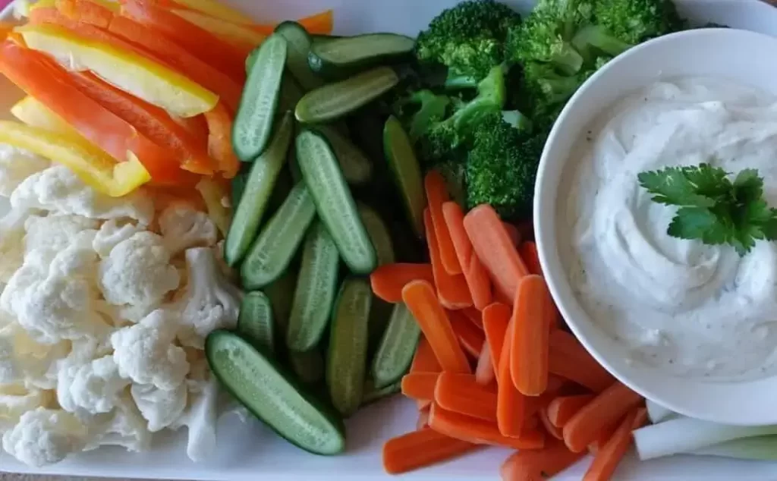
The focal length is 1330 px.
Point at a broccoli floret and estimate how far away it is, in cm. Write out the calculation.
Position in the image: (503, 168)
Edge pixels: (500, 115), (504, 218)
Span in pixels = √((504 - 500)² + (218 - 115)²) = 103 px
Physical span ≈ 4.6 cm
Depth = focal length × physical span / span in pixels = 1330 × 4.6 / 103 = 59.4 cm
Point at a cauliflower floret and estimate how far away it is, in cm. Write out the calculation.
Position in the image: (77, 197)
Edge pixels: (17, 188), (152, 212)
Span in pixels = √((152 - 17)² + (212 - 188)²) = 137 px
Physical span ≈ 6.3 cm
Depth = focal length × physical span / span in pixels = 1330 × 6.3 / 137 = 61.2 cm
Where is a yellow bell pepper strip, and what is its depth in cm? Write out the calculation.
Position in the image: (122, 69)
Edge pixels: (18, 27), (214, 106)
Span in pixels = √((214 - 18)² + (106 - 27)²) = 211 px
Physical span ≈ 9.5 cm
Depth = focal length × physical span / span in pixels = 1330 × 9.5 / 211 = 59.9 cm
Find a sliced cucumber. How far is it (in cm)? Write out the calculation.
Position in the image: (258, 194)
Edge pixels: (228, 262), (289, 114)
Span in pixels = √((289 - 228)² + (262 - 114)²) = 160 px
Physical span ≈ 7.5 cm
Depth = focal length × physical span / span in pixels = 1330 × 7.5 / 160 = 62.3 cm
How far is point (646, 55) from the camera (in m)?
0.57
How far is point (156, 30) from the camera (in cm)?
61.5
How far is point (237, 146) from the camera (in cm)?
61.4
